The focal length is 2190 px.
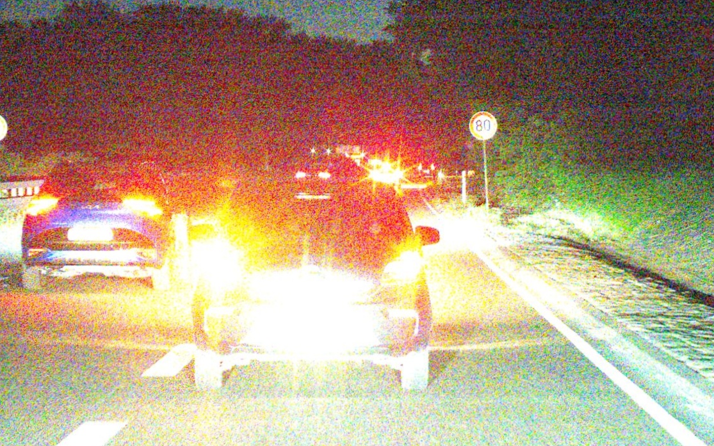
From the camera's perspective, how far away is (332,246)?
14039 mm

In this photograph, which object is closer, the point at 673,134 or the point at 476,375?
the point at 476,375

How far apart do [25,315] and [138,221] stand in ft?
9.73

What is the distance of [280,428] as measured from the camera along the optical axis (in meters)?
13.3

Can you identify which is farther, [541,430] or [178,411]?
[178,411]

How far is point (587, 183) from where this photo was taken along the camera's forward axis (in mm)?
60128

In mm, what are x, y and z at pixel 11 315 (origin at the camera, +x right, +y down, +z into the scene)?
(-3682, 978, 23402)

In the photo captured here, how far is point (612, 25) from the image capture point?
3063 inches

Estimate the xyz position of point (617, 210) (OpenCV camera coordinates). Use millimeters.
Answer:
(6359, -289, 53451)

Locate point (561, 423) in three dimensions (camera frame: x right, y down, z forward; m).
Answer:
(1.26, 1.23, 13.53)

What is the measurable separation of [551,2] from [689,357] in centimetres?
5548

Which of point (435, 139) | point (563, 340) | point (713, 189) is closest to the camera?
point (563, 340)

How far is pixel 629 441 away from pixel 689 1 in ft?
191

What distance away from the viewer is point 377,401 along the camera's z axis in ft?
47.1

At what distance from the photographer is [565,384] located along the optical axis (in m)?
16.1

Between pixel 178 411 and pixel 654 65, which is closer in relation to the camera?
pixel 178 411

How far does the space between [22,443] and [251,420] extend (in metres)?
1.87

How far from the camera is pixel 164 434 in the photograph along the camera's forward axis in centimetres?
1285

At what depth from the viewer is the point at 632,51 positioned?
74116mm

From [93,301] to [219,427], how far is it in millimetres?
12853

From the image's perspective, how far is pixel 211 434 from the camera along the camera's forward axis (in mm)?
12923

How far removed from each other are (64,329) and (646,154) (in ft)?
109

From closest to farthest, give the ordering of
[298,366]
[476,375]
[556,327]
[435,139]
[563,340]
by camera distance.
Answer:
1. [298,366]
2. [476,375]
3. [563,340]
4. [556,327]
5. [435,139]
